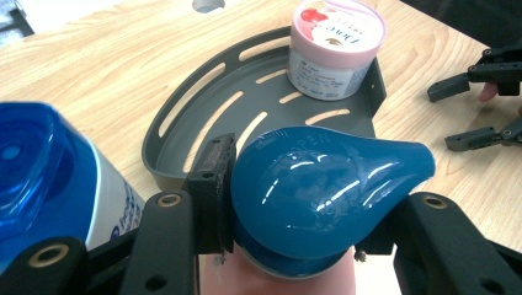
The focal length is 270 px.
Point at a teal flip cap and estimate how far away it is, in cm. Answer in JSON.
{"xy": [320, 184], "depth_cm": 7.3}
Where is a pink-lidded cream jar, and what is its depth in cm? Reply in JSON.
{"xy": [335, 47], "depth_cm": 25.3}
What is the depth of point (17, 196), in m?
0.070
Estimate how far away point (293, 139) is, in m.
0.084
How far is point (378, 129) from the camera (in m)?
0.292
